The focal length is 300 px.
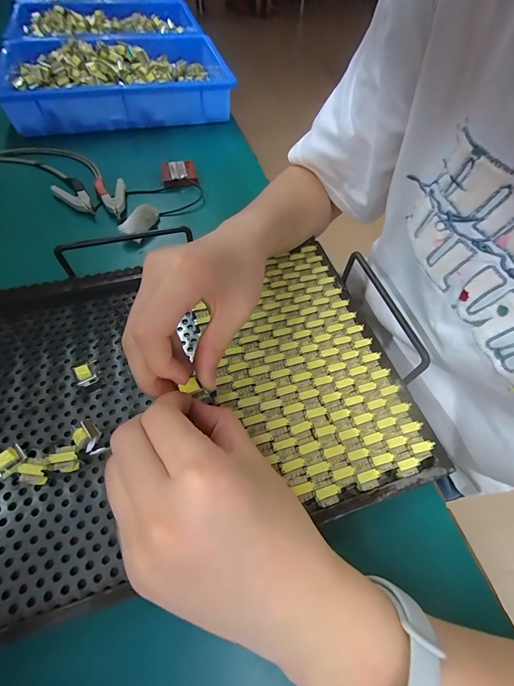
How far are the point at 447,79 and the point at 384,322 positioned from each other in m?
0.222

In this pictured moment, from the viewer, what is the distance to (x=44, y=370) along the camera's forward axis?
0.277m

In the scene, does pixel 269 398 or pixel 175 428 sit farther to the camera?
pixel 269 398

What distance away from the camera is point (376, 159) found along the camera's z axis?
0.893 feet

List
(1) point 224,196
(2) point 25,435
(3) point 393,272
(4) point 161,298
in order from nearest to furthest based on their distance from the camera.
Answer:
(4) point 161,298 → (2) point 25,435 → (3) point 393,272 → (1) point 224,196

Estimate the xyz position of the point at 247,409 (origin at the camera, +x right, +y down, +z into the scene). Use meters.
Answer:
(-0.007, 0.055, 0.253)

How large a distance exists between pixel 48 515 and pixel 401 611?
0.751ft

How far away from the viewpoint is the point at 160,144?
0.551 meters

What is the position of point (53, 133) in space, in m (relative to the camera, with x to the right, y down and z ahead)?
(-0.332, -0.341, 0.496)

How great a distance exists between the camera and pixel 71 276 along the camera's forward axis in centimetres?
31.5

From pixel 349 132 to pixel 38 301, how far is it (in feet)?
1.134

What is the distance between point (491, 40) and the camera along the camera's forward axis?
179 millimetres

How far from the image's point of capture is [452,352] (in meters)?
0.266

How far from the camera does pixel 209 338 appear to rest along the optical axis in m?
0.202

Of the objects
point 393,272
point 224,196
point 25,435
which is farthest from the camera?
point 224,196

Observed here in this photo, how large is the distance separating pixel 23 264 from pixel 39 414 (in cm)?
31.6

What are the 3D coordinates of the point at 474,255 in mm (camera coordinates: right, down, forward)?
(163, -65, 229)

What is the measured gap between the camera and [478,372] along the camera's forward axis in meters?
0.249

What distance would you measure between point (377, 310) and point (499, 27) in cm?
24.4

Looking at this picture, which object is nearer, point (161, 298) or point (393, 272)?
point (161, 298)

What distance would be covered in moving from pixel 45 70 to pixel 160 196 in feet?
1.173

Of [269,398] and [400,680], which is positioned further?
[269,398]

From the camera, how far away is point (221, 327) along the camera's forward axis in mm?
204
